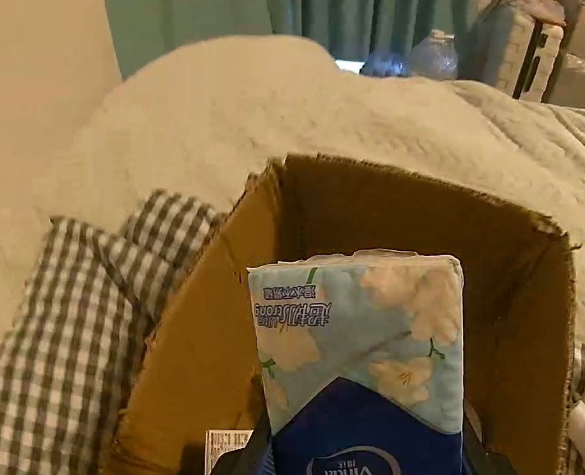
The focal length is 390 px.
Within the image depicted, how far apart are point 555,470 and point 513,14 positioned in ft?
6.41

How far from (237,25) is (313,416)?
1.55 metres

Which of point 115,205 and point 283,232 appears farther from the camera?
point 115,205

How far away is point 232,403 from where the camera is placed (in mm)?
291

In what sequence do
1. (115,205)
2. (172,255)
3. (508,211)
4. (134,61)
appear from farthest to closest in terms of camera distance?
(134,61) → (115,205) → (172,255) → (508,211)

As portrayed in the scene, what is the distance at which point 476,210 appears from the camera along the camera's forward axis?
25.3 cm

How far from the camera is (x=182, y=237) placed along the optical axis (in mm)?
374

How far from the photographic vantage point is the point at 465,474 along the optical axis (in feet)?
0.24

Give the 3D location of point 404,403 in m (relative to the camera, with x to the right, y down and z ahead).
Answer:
(0.024, 0.036, 0.079)

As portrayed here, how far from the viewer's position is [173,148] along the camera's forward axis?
0.50 m

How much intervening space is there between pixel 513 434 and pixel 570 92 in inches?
80.72

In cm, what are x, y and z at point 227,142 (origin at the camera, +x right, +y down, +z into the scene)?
(-8.9, -12.9, 51.6)

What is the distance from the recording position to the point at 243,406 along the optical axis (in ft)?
1.01

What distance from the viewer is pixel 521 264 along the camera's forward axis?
265mm

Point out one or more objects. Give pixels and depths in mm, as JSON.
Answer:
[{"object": "open cardboard box", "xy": [513, 289], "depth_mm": 288}, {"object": "tissue pack", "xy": [361, 366], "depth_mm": 81}, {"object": "checked cloth", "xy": [27, 366], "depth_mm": 256}, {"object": "pale quilt", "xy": [315, 98], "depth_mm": 577}]

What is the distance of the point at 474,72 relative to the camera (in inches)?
74.01

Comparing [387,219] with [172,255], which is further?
[172,255]

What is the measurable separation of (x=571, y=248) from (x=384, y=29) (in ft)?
7.18
